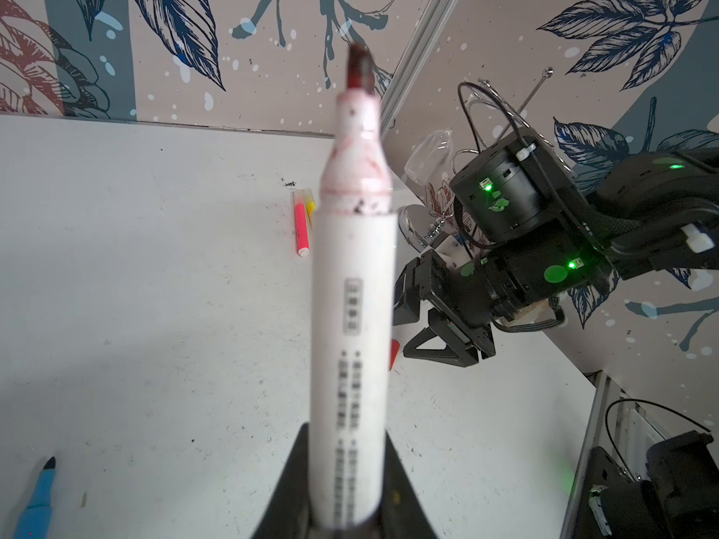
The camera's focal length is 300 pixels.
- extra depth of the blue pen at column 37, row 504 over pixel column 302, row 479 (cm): 11
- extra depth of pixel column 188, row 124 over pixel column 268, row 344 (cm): 20
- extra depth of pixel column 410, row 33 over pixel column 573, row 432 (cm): 22
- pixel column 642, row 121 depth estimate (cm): 51
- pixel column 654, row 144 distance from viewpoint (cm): 51
